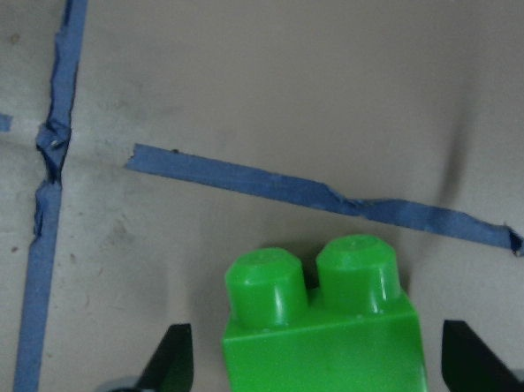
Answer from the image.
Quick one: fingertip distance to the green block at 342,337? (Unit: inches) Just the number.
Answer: 1.3
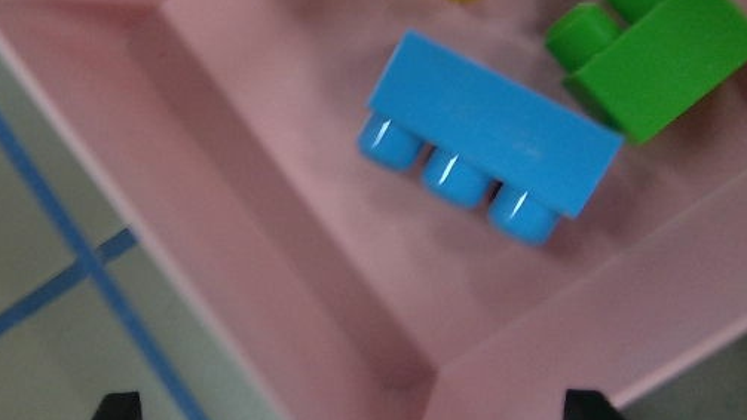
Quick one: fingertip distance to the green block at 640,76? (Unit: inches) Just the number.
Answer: 7.4
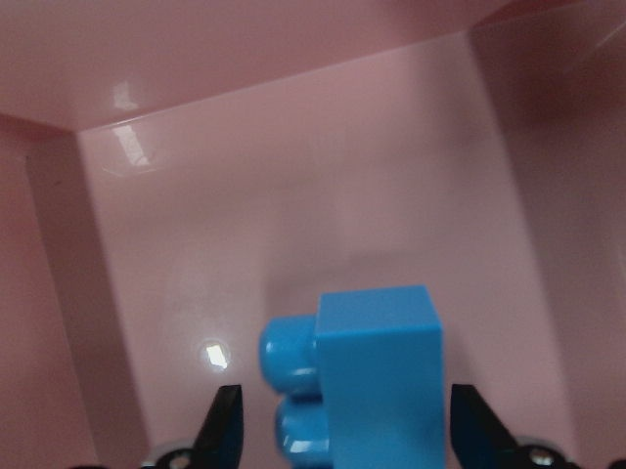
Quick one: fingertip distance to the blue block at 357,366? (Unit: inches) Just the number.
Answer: 1.0
